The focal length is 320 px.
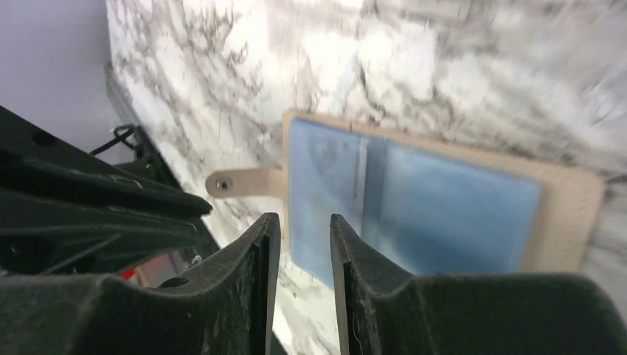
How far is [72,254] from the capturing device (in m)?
0.154

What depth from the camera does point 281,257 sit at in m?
0.251

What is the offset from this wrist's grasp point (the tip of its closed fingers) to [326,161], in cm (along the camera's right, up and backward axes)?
(1.1, 2.9, -2.5)

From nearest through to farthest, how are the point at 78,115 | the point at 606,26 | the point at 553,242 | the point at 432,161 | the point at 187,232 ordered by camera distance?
the point at 606,26, the point at 553,242, the point at 432,161, the point at 187,232, the point at 78,115

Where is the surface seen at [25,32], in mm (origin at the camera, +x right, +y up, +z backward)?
(-455, 230, -499)

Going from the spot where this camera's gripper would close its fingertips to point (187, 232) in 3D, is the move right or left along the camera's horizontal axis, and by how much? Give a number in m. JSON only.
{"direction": "left", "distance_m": 0.057}

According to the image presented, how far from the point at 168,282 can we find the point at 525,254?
116 millimetres

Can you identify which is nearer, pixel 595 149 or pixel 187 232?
pixel 595 149

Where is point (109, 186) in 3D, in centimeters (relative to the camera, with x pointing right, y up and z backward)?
(-9.7, -0.3, -15.0)

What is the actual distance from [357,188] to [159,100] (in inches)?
13.20

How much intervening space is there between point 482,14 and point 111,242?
0.187 m

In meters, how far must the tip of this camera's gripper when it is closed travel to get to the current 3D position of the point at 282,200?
0.083

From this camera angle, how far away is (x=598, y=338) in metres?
0.030

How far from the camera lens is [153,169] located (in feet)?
1.446

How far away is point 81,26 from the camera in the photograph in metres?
0.536

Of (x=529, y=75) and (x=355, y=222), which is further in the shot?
(x=355, y=222)

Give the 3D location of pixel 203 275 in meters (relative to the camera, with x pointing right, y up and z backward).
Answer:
(-0.027, -0.023, -0.078)

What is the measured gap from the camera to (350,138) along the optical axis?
159 millimetres

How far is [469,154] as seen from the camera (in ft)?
0.407

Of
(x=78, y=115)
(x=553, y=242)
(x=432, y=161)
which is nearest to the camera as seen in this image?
(x=553, y=242)

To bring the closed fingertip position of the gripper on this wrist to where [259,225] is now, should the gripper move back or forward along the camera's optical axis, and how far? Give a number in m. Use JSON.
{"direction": "back", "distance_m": 0.025}

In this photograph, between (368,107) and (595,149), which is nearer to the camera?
(595,149)

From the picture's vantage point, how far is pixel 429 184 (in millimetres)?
133

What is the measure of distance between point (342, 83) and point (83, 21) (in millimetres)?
588

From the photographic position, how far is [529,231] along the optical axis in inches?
4.35

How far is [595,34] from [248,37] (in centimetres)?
18.9

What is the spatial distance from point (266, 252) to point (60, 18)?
63.4 centimetres
